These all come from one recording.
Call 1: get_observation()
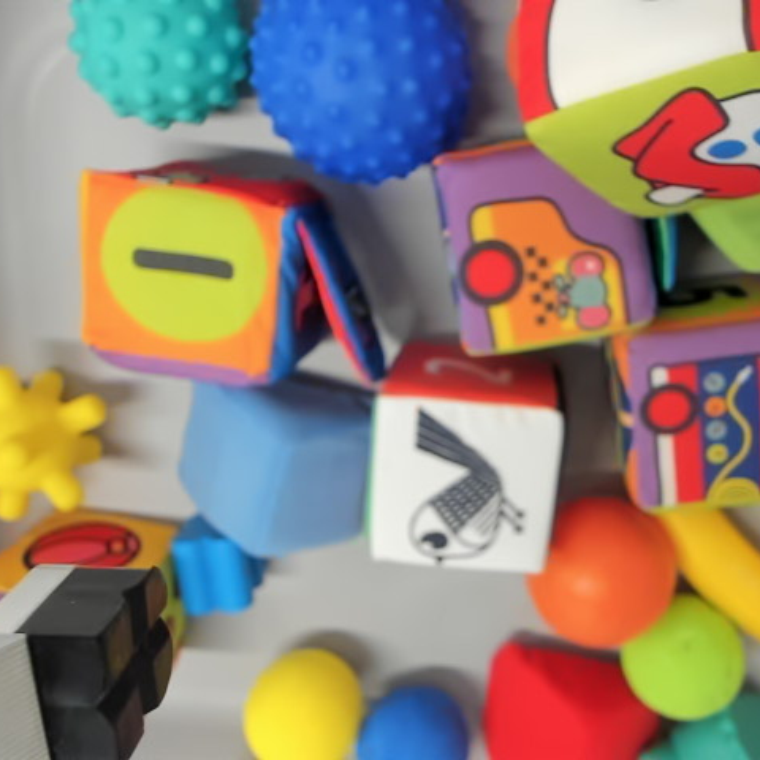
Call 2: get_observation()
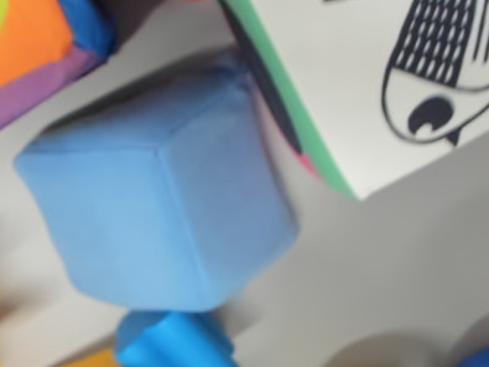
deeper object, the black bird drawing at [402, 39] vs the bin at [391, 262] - the bin
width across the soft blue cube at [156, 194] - 93mm
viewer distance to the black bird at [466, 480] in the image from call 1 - 341mm
